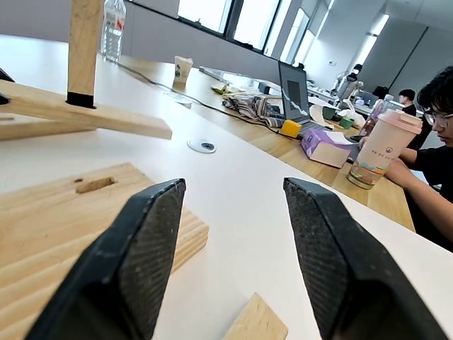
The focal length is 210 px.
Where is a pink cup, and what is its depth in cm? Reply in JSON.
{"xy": [379, 145], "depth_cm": 49.6}
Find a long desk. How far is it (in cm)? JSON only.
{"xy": [321, 171], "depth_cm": 56.9}
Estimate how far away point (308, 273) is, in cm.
7.5
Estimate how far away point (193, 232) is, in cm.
20.8
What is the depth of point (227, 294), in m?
0.194
